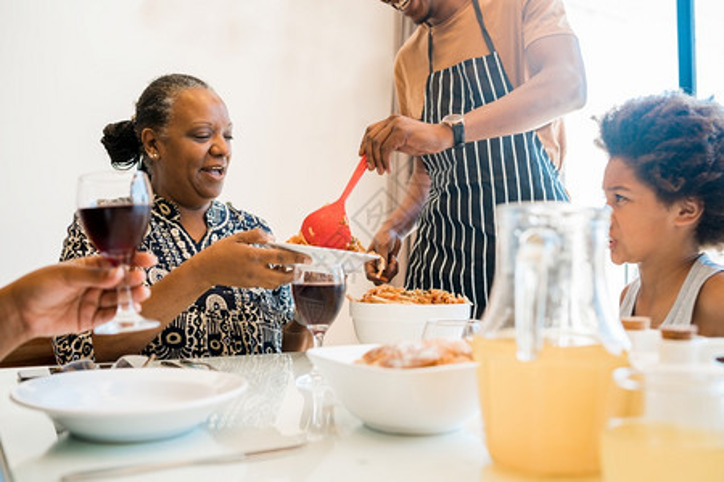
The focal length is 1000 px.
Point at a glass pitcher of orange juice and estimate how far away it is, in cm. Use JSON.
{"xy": [547, 341], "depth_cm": 92.8}
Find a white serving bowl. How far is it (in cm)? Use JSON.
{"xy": [399, 392], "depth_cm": 103.9}
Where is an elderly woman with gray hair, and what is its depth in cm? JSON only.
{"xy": [192, 238], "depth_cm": 220.3}
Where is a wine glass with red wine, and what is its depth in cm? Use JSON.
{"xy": [116, 232], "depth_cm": 121.8}
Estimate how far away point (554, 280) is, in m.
0.91
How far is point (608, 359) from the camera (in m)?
0.92
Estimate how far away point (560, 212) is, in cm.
90.7
